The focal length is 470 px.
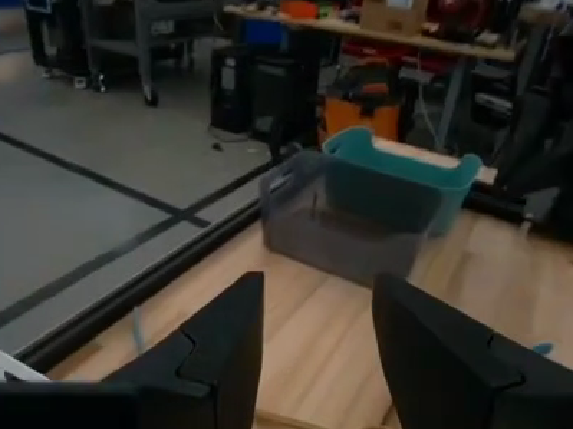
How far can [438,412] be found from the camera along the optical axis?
73 millimetres

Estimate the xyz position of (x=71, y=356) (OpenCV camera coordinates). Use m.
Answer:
(-0.186, 0.123, 0.397)

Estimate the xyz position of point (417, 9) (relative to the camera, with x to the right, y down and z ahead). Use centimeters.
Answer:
(71.2, -112.1, 253.8)

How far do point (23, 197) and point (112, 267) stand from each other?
29.95 inches

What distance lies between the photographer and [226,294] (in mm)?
90

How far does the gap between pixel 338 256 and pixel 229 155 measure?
7.843 feet

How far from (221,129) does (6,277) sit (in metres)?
1.80

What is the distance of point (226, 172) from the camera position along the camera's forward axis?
2614 millimetres

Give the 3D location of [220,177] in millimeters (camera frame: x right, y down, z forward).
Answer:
(-366, -206, 2572)

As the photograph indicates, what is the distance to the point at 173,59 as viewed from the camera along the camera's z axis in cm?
435.6

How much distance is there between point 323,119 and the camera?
2.78m

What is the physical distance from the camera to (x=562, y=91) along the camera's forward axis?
0.36 meters

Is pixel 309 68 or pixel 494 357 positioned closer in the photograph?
pixel 494 357

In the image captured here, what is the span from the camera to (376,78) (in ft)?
8.77

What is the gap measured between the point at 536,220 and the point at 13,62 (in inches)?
187.69

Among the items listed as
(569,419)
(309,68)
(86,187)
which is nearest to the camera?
(569,419)

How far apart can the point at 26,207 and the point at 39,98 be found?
167.4 centimetres

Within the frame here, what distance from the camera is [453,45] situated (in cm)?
251.3

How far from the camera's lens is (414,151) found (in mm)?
871

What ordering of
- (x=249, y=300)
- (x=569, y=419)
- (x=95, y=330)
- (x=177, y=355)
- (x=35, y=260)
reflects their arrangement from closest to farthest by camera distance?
(x=569, y=419), (x=177, y=355), (x=249, y=300), (x=95, y=330), (x=35, y=260)

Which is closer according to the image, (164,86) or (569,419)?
(569,419)

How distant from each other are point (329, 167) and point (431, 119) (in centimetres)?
277.6

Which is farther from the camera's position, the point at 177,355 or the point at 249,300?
the point at 249,300
